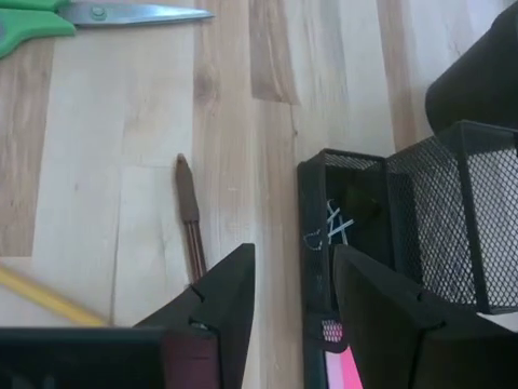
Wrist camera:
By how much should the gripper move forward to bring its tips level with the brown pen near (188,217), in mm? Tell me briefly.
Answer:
Close to 107 mm.
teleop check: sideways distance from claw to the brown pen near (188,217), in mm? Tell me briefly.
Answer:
58 mm to the left, more or less.
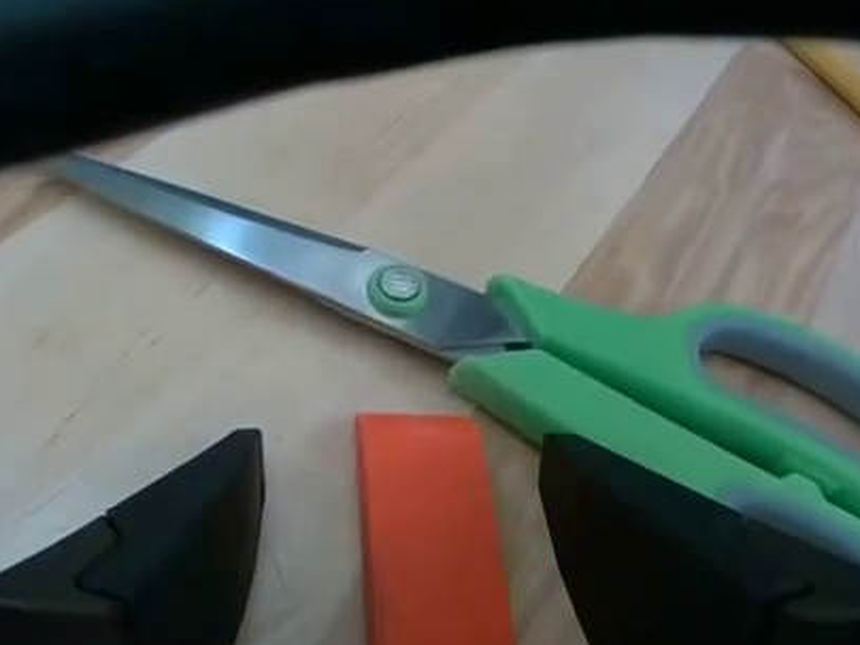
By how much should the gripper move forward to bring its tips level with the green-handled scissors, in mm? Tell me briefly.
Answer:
Close to 8 mm.
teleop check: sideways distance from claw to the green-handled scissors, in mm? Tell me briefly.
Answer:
42 mm to the right, more or less.
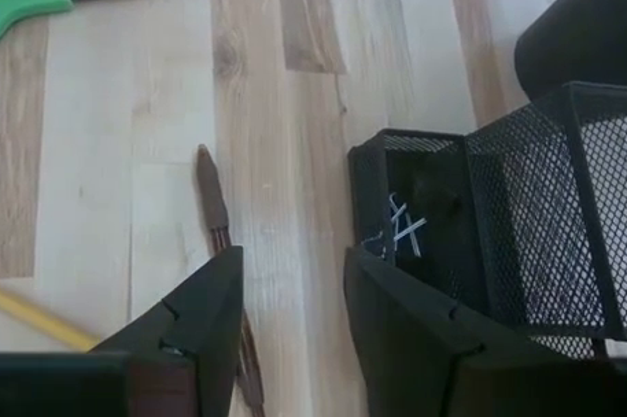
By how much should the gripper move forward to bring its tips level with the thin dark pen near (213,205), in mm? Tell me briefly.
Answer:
Close to 117 mm.
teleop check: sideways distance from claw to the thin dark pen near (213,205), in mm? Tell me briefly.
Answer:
31 mm to the left, more or less.
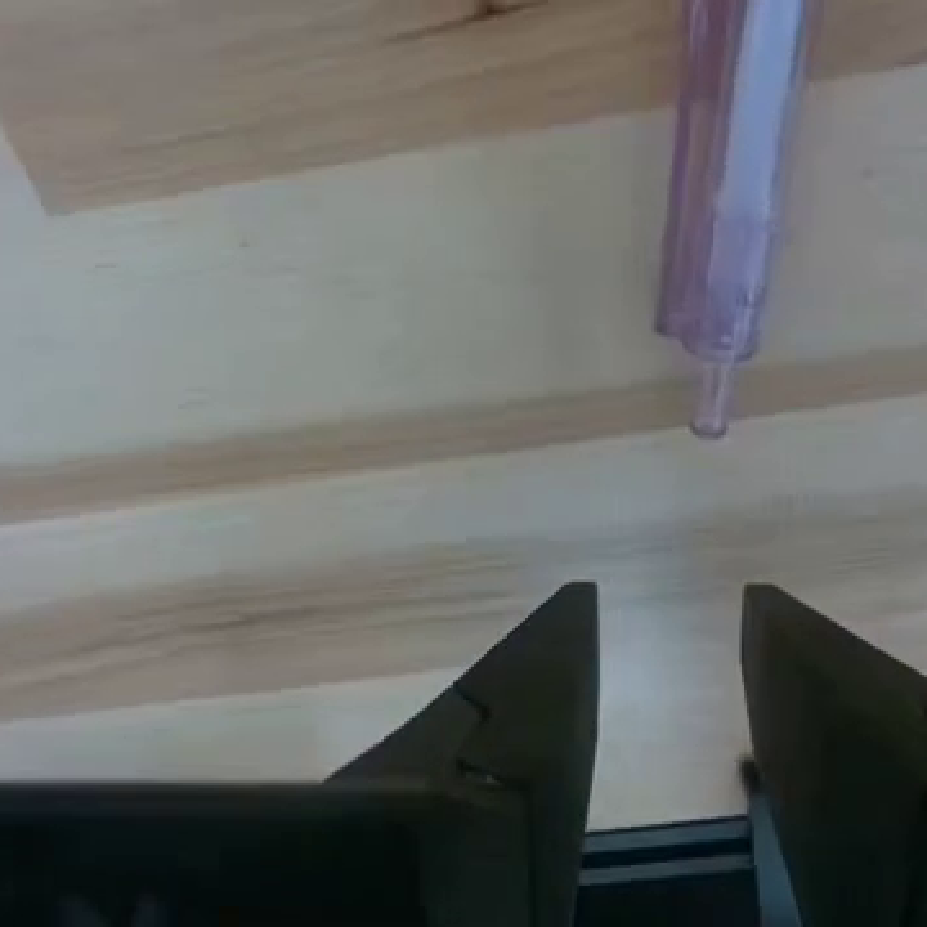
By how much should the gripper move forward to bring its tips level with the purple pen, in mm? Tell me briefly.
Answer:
Close to 13 mm.
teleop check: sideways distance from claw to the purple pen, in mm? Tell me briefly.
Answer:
7 mm to the right, more or less.
